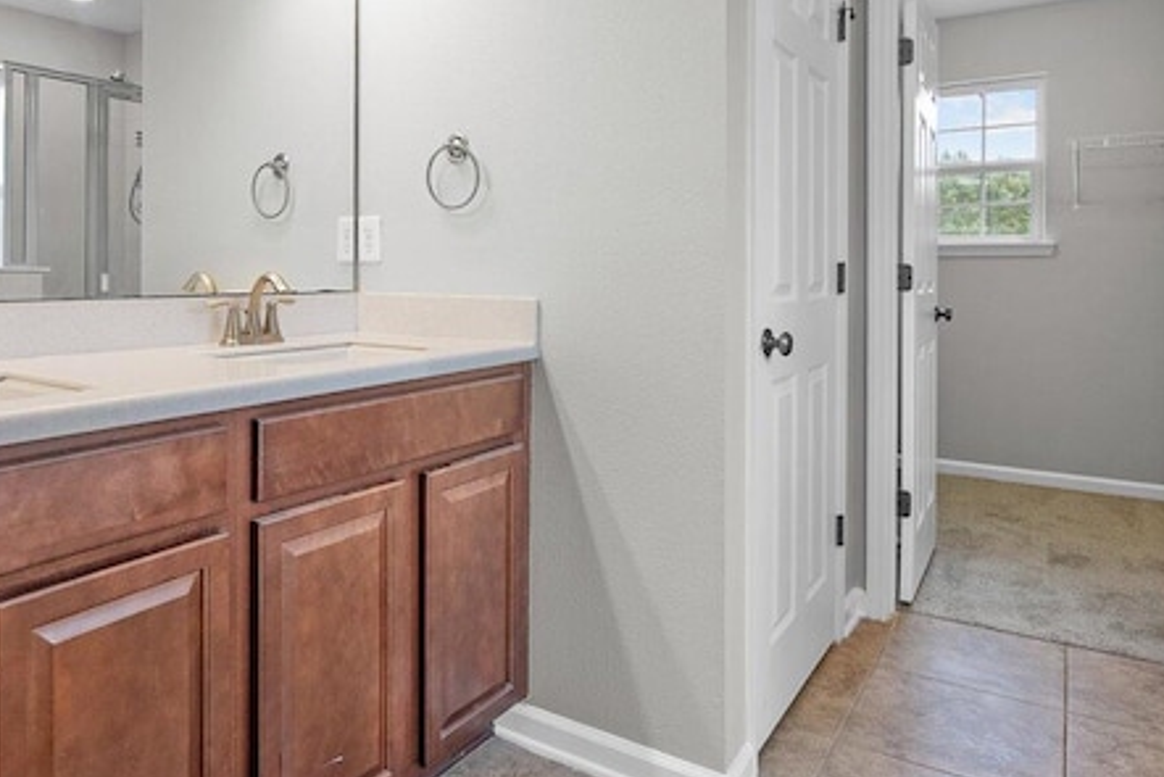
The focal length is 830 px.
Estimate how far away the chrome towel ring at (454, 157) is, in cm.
197.9
